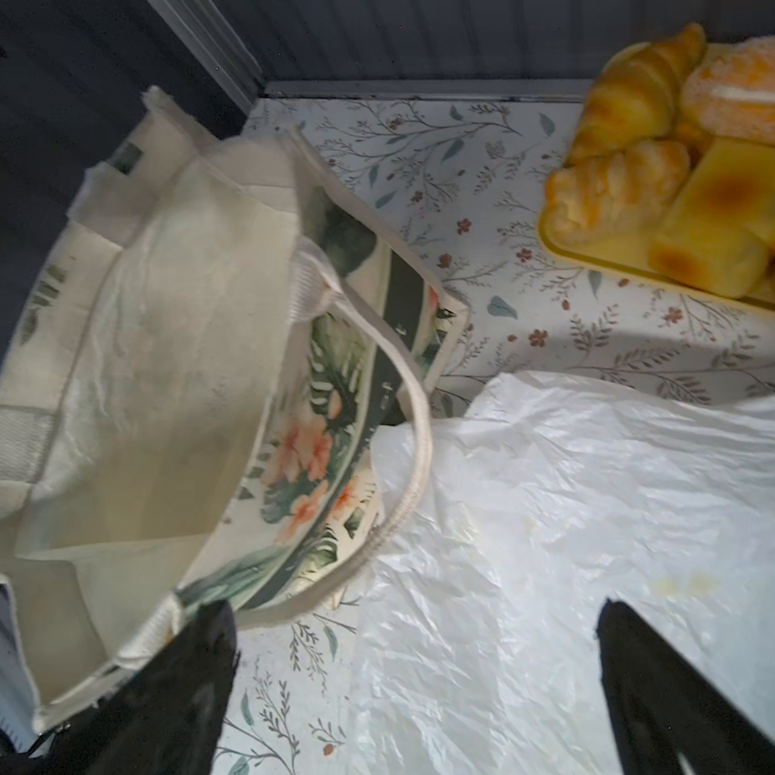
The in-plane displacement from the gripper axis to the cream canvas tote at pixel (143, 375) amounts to 7.5 in to the left and 1.9 in down.
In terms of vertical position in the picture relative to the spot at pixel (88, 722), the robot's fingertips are further up.
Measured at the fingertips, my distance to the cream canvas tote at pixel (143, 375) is 11.4 in.
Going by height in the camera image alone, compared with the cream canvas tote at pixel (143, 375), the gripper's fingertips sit lower.
